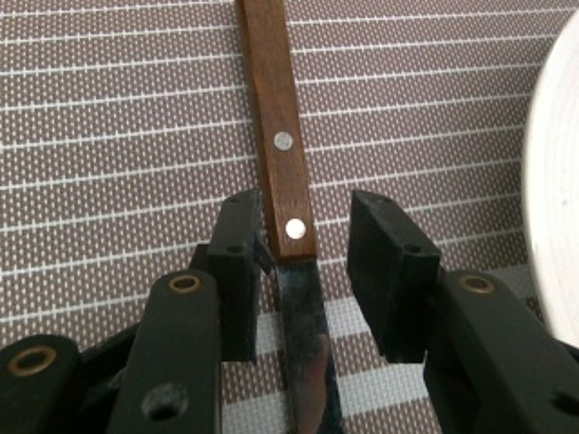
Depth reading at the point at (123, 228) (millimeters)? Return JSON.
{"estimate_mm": 117}

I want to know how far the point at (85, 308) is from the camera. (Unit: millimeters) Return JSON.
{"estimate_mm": 109}

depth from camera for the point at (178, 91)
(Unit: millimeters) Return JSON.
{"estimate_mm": 131}

